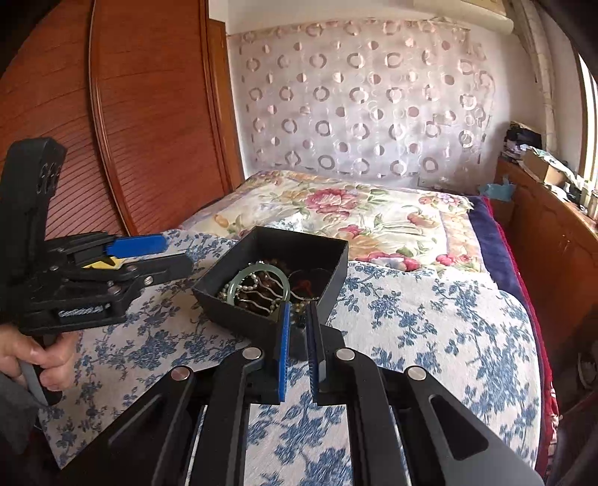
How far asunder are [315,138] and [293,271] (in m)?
1.923

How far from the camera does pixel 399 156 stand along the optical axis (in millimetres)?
1708

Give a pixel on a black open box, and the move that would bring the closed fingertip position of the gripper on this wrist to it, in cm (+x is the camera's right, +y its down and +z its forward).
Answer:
(329, 284), offset (2.7, -0.7, 7.7)

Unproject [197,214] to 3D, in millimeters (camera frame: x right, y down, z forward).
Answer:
(-465, -176, 988)

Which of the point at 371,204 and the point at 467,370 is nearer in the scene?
the point at 467,370

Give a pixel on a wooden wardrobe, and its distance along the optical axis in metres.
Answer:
(130, 112), 0.633 metres

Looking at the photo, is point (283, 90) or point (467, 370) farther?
point (283, 90)

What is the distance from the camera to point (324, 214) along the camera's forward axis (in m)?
1.029

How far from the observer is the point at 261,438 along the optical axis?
142 mm

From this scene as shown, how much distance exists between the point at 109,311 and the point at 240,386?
0.083m

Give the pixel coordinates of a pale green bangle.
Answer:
(261, 282)

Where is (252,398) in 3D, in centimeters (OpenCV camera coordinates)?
(-1.5, 4.9, 6.5)

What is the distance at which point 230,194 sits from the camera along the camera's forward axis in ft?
4.031

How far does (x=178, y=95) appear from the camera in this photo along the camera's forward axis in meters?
0.834

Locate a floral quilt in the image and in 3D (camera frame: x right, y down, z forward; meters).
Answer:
[358,213], at (0.277, -0.175, 1.009)

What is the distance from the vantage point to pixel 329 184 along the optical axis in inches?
51.32

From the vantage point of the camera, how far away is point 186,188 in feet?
3.512

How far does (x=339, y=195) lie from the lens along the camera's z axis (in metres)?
1.177

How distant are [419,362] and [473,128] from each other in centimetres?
202.7

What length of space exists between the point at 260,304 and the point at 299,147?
2033mm

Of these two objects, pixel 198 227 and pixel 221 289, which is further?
pixel 198 227

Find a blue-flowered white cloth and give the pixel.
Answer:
[429,337]
